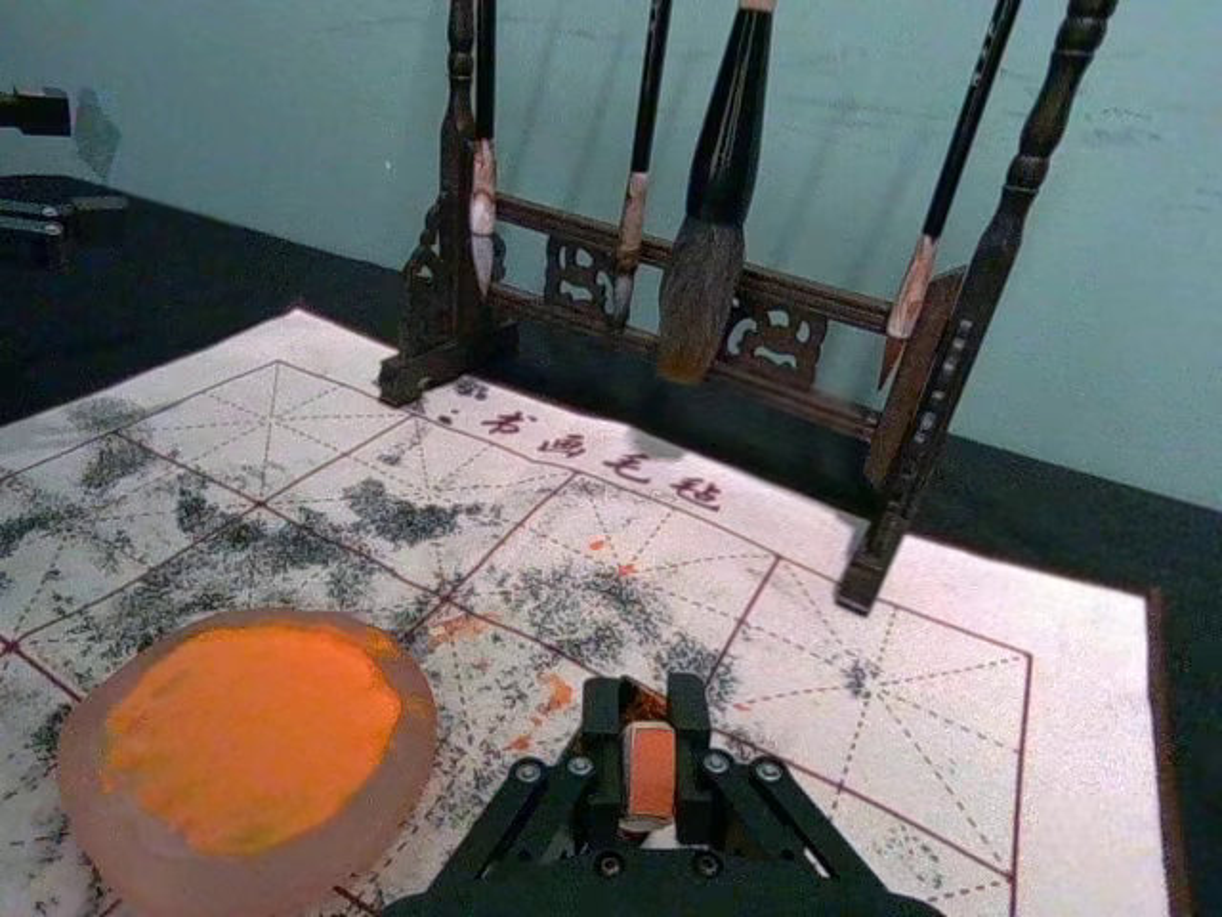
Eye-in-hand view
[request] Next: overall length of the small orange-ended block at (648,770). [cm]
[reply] Maybe 2.1cm.
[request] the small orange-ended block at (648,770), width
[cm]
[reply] Maybe 1.1cm.
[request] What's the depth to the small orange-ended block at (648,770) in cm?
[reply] The depth is 14.8cm.
